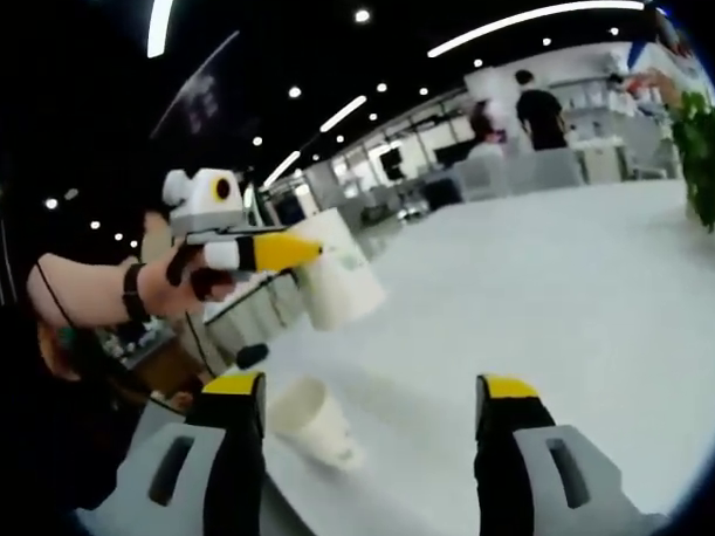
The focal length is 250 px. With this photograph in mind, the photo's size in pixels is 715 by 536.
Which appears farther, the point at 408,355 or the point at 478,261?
the point at 478,261

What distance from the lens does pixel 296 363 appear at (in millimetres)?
485

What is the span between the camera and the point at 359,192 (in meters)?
6.027

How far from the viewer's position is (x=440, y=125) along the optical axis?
5.080 m

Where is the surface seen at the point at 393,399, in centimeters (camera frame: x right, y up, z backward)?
(4.7, -17.8, -30.0)

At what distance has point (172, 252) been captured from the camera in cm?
20.9

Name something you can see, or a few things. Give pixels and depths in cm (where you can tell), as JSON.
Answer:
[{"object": "white table", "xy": [591, 287]}, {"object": "held cup", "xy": [336, 282], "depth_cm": 18.8}]

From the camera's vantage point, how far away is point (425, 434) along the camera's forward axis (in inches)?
8.96

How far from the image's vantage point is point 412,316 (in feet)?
1.540

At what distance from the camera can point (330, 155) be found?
18.862ft

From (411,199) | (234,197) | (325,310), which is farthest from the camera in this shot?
(411,199)

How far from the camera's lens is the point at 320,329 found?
0.663ft

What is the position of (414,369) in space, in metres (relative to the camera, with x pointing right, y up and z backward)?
(0.083, -0.149, -0.337)

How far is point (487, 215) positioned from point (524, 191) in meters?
0.312

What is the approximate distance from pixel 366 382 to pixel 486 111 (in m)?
3.140

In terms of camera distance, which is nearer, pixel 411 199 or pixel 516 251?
pixel 516 251

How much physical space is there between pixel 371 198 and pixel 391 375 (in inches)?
237.75

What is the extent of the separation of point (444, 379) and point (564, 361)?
0.165 metres
